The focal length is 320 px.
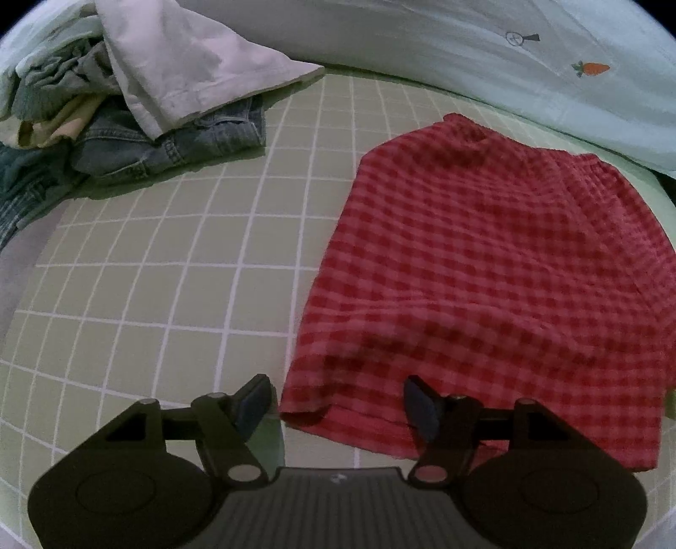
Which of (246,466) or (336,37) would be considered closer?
(246,466)

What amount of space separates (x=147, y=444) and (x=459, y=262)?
0.199 m

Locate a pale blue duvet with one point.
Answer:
(507,50)

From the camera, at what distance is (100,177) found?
0.675ft

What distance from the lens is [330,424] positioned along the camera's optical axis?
147 mm

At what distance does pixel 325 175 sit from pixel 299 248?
0.083 m

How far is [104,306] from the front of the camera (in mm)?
169

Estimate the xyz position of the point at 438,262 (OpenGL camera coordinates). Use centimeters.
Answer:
(6.4, 2.5, -19.9)

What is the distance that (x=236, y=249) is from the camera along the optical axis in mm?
200

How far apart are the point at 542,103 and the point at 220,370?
1.848 feet

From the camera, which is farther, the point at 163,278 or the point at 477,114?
the point at 477,114

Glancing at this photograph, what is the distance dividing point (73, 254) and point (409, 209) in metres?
0.275

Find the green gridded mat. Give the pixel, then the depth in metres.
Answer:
[168,262], 0.191 metres

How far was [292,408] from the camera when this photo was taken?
139mm

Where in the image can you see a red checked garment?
(485, 262)

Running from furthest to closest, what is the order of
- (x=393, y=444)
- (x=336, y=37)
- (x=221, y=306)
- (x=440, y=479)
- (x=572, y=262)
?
(x=336, y=37)
(x=572, y=262)
(x=221, y=306)
(x=393, y=444)
(x=440, y=479)

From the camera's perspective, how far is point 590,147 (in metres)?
0.397

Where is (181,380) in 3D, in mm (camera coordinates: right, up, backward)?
(-87, -44, -152)

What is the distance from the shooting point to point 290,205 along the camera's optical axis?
22.4cm

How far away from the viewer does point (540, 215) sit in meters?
0.223
